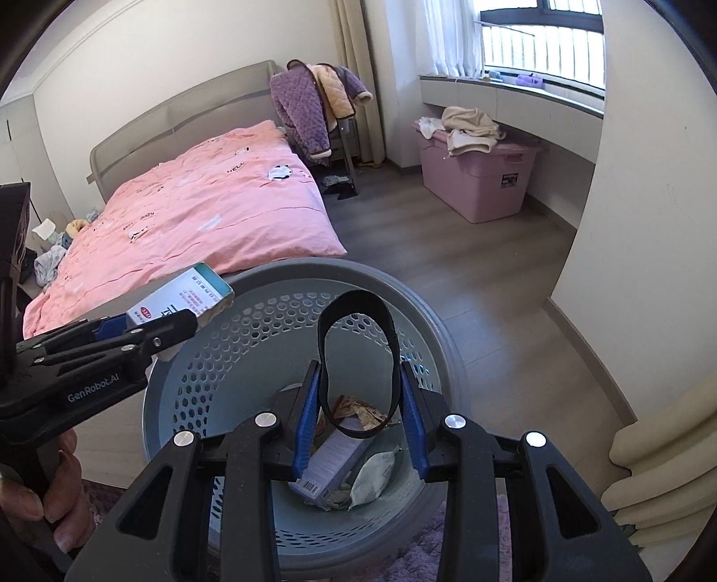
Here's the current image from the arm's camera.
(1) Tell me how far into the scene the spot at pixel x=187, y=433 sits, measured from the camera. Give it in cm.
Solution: Roughly 6.5 cm.
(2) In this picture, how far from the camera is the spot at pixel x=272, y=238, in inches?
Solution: Approximately 21.3 in.
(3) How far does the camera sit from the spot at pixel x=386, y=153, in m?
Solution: 2.050 m.
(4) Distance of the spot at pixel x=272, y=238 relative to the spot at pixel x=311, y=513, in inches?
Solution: ~19.5 in
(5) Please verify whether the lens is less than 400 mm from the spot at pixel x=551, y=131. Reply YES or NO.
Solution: NO
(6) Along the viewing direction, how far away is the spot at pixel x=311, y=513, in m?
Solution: The camera is 0.263 m from the spot at pixel x=311, y=513.
